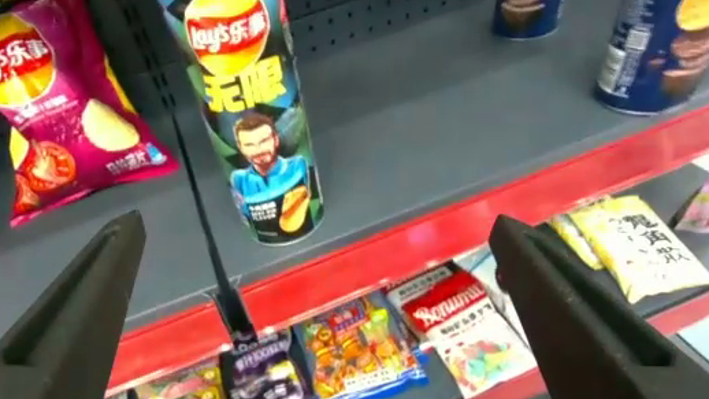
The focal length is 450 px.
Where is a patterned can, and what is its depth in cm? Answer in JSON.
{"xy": [227, 28], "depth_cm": 22.3}
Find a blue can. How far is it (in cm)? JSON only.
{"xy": [538, 26], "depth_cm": 45.7}
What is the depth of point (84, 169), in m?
0.405
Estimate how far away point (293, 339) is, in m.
0.721
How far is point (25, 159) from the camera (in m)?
0.399
